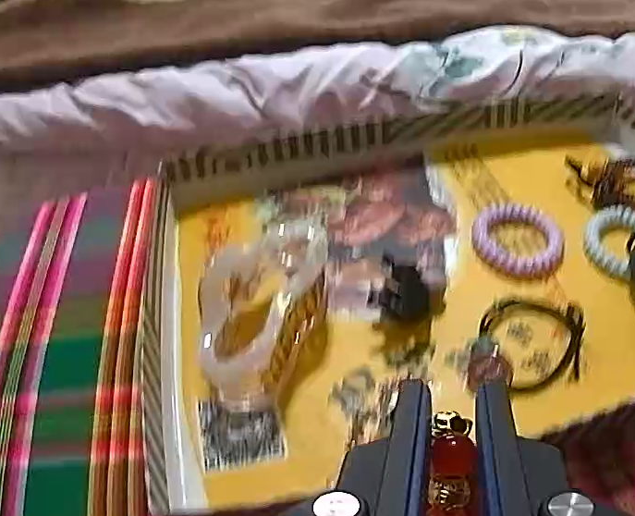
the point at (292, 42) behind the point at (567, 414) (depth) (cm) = 43.5
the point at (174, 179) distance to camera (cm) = 35.6
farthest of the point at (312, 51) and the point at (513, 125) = point at (312, 51)
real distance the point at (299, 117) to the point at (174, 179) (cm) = 28.3
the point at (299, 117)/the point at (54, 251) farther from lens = point at (299, 117)
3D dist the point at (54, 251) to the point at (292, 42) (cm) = 42.3
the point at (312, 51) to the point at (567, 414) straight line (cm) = 52.1
